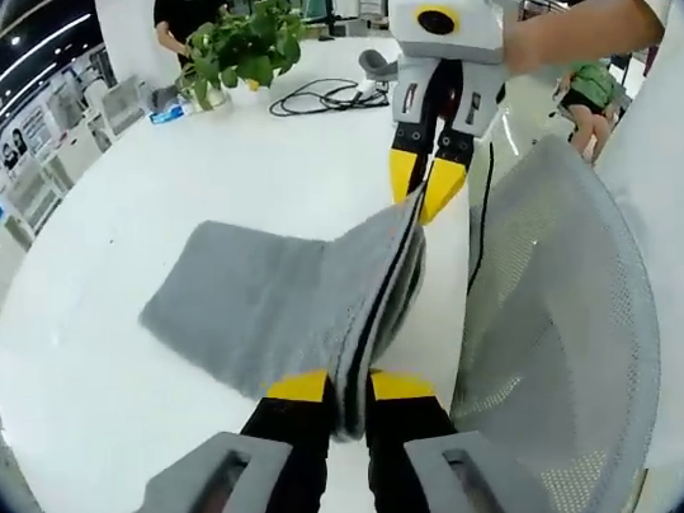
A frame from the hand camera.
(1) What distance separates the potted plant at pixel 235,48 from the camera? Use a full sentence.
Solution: In this image, the depth of the potted plant at pixel 235,48 is roughly 19 inches.
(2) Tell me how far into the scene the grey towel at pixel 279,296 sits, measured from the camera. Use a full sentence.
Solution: The grey towel at pixel 279,296 sits 11 inches from the camera.
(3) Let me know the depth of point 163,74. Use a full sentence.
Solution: In this image, the depth of point 163,74 is roughly 65 inches.
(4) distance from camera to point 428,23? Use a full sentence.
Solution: Point 428,23 lies at roughly 5 inches from the camera.
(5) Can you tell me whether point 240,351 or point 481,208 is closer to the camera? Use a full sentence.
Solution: Of point 481,208 and point 240,351, the one nearer the lens is point 240,351.
